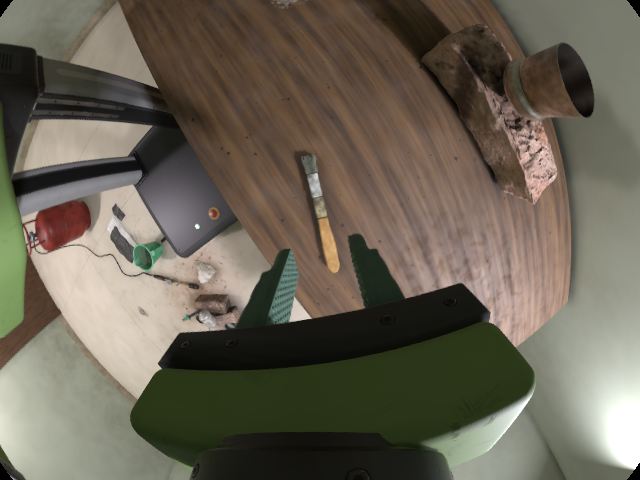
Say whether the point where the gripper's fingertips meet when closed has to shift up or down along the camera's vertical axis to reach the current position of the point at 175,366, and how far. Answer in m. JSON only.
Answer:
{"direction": "down", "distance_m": 0.031}

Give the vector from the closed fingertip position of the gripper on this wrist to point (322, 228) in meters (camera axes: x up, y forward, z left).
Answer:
(0.028, 0.131, -0.001)

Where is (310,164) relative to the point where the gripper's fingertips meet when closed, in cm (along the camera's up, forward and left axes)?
(10.8, 10.3, 1.4)

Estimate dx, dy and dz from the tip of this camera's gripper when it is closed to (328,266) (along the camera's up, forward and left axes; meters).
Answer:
(-0.026, 0.151, -0.010)

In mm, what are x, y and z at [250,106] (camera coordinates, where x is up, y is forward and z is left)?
(180, 273, 94)

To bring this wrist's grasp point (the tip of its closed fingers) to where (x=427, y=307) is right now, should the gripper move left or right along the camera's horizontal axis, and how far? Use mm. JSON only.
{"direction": "right", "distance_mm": 31}

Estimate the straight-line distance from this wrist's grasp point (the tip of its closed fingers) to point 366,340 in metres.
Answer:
0.128

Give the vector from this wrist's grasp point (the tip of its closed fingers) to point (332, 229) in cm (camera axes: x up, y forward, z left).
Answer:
(2.7, 14.3, -1.6)

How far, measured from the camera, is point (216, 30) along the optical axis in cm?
22.8

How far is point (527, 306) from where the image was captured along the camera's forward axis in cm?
38.2

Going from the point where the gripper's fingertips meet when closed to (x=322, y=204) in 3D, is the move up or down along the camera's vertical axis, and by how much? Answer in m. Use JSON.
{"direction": "up", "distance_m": 0.059}

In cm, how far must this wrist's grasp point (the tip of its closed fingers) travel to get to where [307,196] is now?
14.8

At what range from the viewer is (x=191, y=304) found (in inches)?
51.43

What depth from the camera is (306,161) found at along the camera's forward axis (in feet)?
0.942

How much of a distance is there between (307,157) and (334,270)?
16.2 centimetres

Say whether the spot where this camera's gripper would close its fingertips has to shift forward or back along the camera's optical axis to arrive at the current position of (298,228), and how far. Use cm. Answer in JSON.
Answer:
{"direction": "forward", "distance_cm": 14.3}

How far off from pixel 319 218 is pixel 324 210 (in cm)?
1.3

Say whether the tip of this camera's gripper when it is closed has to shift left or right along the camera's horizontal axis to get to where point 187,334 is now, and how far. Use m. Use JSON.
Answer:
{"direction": "left", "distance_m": 0.054}

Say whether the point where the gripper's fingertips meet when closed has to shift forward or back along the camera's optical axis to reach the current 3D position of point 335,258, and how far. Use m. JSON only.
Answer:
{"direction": "forward", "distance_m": 0.146}
